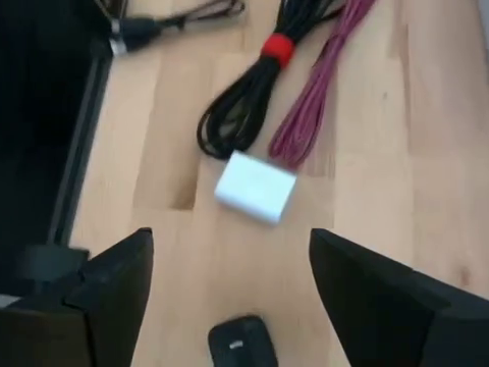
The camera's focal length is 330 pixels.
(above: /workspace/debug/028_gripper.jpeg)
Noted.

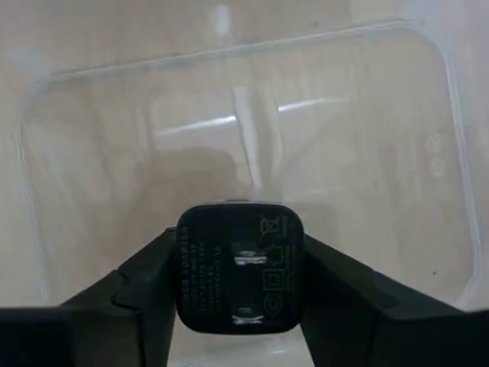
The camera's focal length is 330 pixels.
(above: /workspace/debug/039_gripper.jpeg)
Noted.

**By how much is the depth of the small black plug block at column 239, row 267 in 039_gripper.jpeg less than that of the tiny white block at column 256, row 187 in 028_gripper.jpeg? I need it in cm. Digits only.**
12.6

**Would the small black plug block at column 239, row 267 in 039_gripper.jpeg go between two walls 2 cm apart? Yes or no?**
No

